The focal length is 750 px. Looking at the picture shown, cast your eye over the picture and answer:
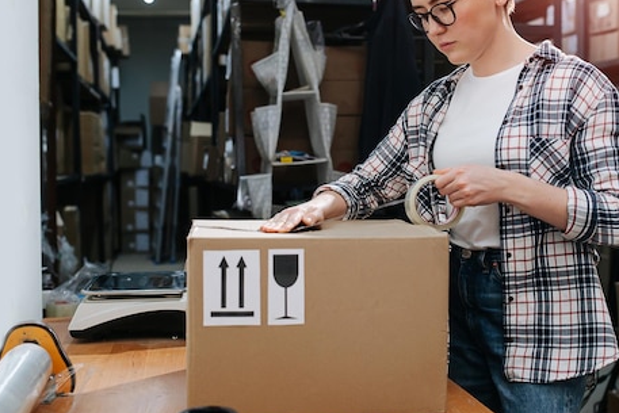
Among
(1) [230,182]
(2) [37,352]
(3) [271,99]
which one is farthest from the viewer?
(1) [230,182]

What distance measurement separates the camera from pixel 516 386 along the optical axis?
1.21m

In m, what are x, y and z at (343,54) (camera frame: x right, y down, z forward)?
(0.14, -0.61, 3.01)

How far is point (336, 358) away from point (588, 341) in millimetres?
466

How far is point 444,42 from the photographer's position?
1327 mm

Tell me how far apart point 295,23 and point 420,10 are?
146cm

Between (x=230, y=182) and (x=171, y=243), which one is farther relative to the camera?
(x=171, y=243)

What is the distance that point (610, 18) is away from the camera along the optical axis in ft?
13.5

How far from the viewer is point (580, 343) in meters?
1.18

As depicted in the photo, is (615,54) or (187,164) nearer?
(615,54)

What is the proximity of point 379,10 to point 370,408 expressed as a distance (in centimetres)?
207

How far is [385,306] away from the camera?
97cm

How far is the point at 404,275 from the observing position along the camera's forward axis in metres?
0.96

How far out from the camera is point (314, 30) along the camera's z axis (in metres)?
2.90

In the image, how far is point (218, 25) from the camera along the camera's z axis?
13.6 ft

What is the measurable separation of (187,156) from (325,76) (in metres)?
4.39

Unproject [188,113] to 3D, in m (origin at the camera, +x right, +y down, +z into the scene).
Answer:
(-1.27, -0.99, 7.98)

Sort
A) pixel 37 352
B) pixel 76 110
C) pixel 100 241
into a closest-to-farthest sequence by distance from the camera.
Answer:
1. pixel 37 352
2. pixel 76 110
3. pixel 100 241

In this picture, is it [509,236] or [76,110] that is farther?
[76,110]

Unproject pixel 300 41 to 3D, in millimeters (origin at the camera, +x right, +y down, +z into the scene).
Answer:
(-35, -611, 2765)

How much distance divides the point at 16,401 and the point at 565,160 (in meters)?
0.86

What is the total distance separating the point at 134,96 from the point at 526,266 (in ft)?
30.2

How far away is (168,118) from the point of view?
27.5ft
